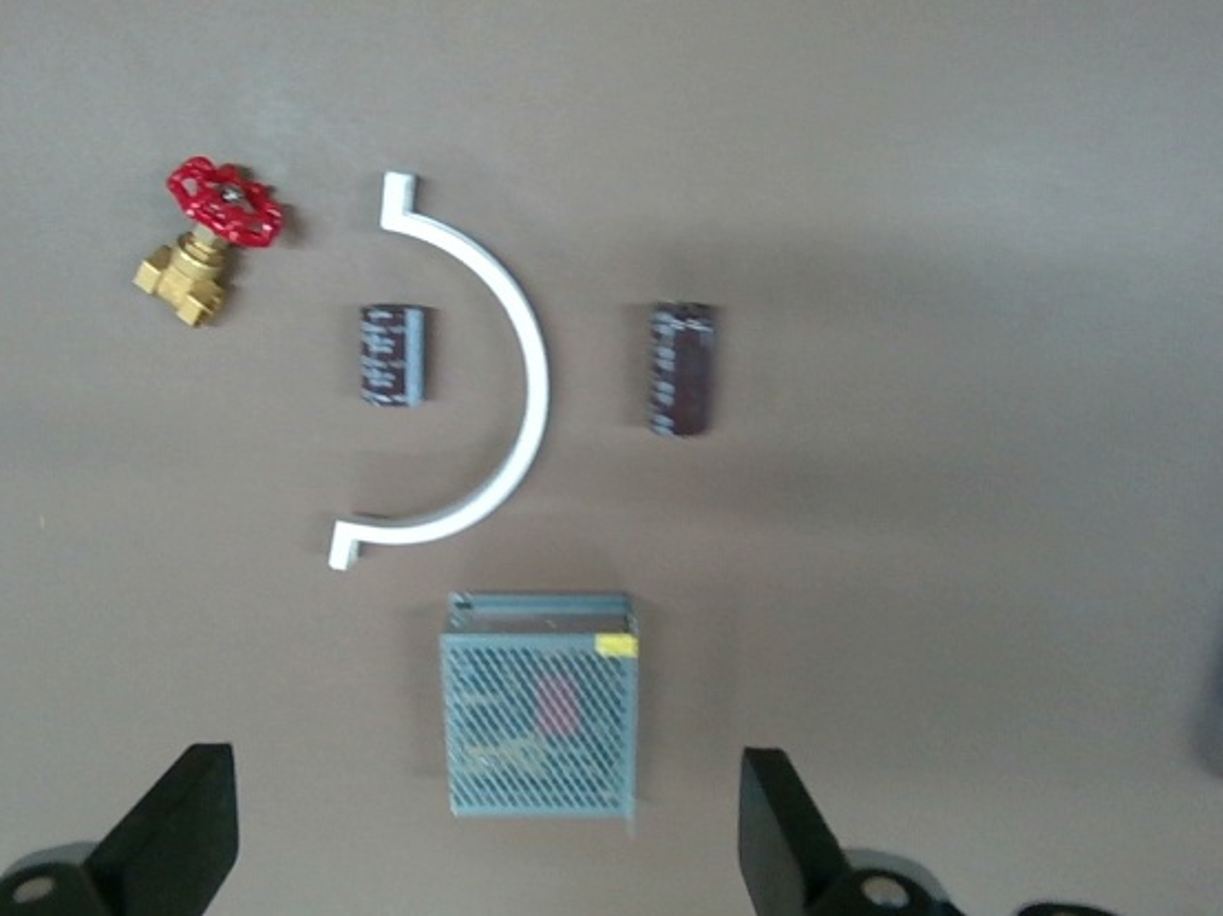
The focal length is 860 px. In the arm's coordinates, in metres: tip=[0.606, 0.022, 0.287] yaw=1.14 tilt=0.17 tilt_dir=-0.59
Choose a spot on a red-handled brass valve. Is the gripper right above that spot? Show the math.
Red-handled brass valve: pixel (232, 208)
Where the gripper would land: (535, 452)
Gap right in the image ≈ -0.130 m
Gap up in the image ≈ 0.122 m
Image right, in the arm's axes = (cos(yaw), sin(yaw)) = (cos(1.14), sin(1.14)) = (0.418, 0.909)
Image up, in the arm's axes = (-sin(yaw), cos(yaw)) = (-0.909, 0.418)
Move = gap right * image right + gap up * image up = -0.130 * (0.418, 0.909) + 0.122 * (-0.909, 0.418) = (-0.165, -0.067) m
Goal = tip + move = (0.606, 0.022) + (-0.165, -0.067) = (0.441, -0.045) m
Length of the move = sqrt((-0.165)^2 + (-0.067)^2) = 0.178 m
Lined up (within 0.02 m)? 0.178 >= 0.02, so no
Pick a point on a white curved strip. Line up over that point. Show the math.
White curved strip: pixel (469, 510)
Where the gripper would land: (535, 452)
Gap right in the image ≈ -0.033 m
Gap up in the image ≈ -0.025 m
Image right, in the arm's axes = (cos(yaw), sin(yaw)) = (cos(1.14), sin(1.14)) = (0.418, 0.909)
Image up, in the arm's axes = (-sin(yaw), cos(yaw)) = (-0.909, 0.418)
Move = gap right * image right + gap up * image up = -0.033 * (0.418, 0.909) + (-0.025) * (-0.909, 0.418) = (0.009, -0.040) m
Goal = tip + move = (0.606, 0.022) + (0.009, -0.040) = (0.615, -0.018) m
Length of the move = sqrt(0.009^2 + (-0.040)^2) = 0.041 m
Lined up already (within 0.02 m)? 0.041 >= 0.02, so no
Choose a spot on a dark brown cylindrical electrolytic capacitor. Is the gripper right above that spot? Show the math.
Dark brown cylindrical electrolytic capacitor: pixel (683, 327)
Where the gripper would land: (535, 452)
Gap right in the image ≈ 0.071 m
Gap up in the image ≈ 0.066 m
Image right, in the arm's axes = (cos(yaw), sin(yaw)) = (cos(1.14), sin(1.14)) = (0.418, 0.909)
Image up, in the arm's axes = (-sin(yaw), cos(yaw)) = (-0.909, 0.418)
Move = gap right * image right + gap up * image up = 0.071 * (0.418, 0.909) + 0.066 * (-0.909, 0.418) = (-0.030, 0.092) m
Goal = tip + move = (0.606, 0.022) + (-0.030, 0.092) = (0.576, 0.114) m
Length of the move = sqrt((-0.030)^2 + 0.092^2) = 0.097 m
Lined up (within 0.02 m)? 0.097 >= 0.02, so no
